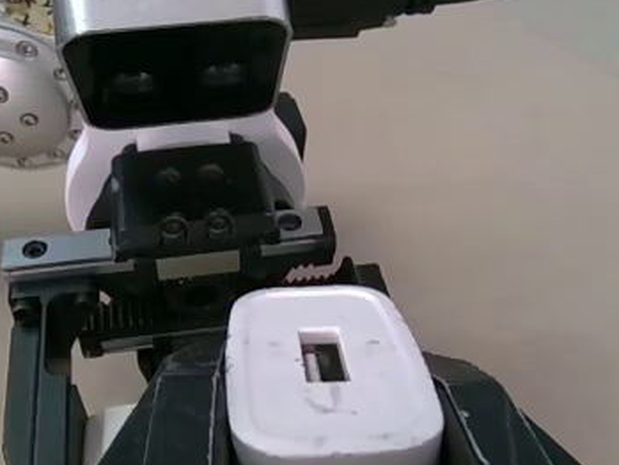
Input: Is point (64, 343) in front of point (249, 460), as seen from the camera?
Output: No
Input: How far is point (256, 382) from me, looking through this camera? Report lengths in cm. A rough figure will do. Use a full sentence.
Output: From the viewpoint of this photo, point (256, 382) is 7 centimeters away.
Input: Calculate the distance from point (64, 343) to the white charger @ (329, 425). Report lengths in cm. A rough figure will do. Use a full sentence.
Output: From point (64, 343) to the white charger @ (329, 425) it is 10 centimeters.
